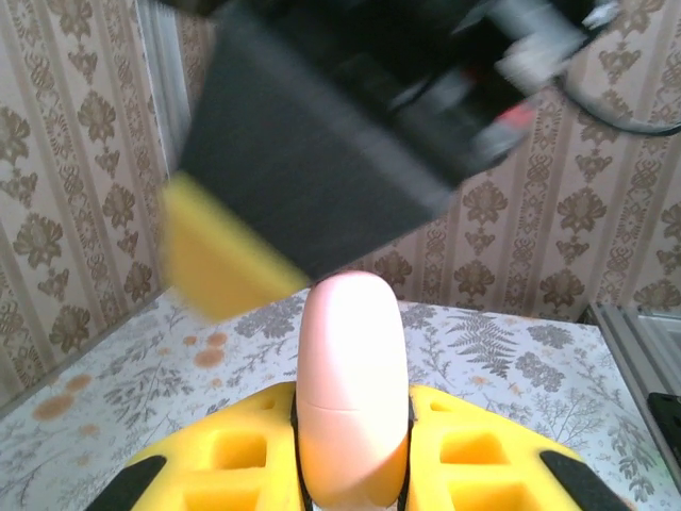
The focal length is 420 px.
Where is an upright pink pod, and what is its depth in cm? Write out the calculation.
Location: (351, 362)
Edges: (296, 391), (409, 391)
Apparent size = 409 - 296 = 113 px
Actual size: about 1.9 cm
Depth = focal length * actual size / apparent size = 420 * 1.9 / 113 = 7.1 cm
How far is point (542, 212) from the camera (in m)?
0.636
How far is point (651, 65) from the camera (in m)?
0.525
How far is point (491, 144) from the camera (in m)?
0.089
